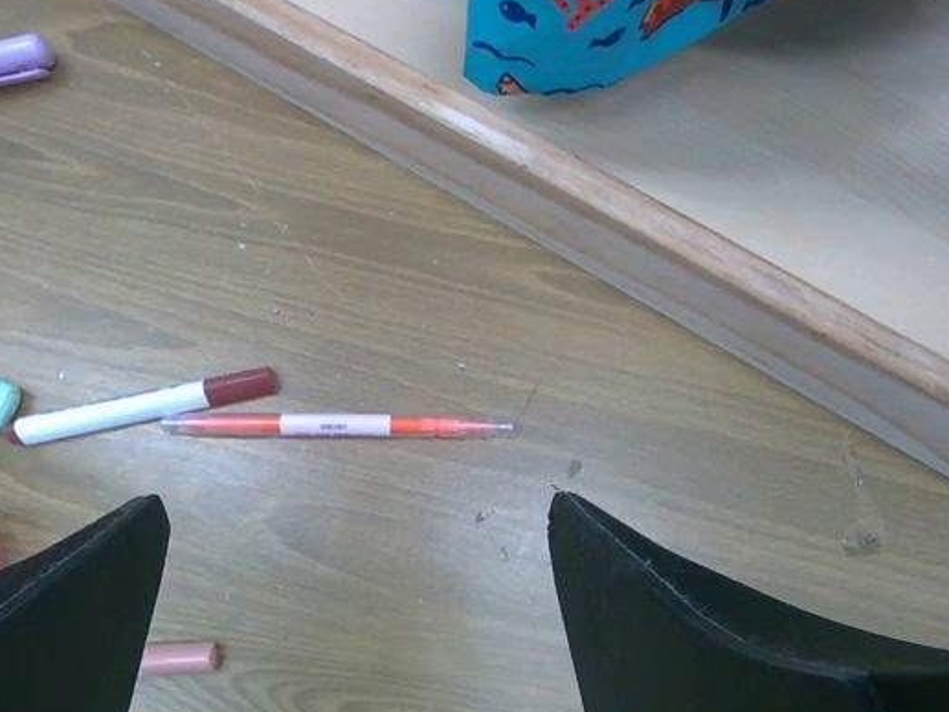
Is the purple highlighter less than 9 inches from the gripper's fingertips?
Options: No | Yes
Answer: No
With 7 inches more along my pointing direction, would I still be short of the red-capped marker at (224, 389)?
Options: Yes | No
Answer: No
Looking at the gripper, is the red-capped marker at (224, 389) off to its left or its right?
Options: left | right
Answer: left
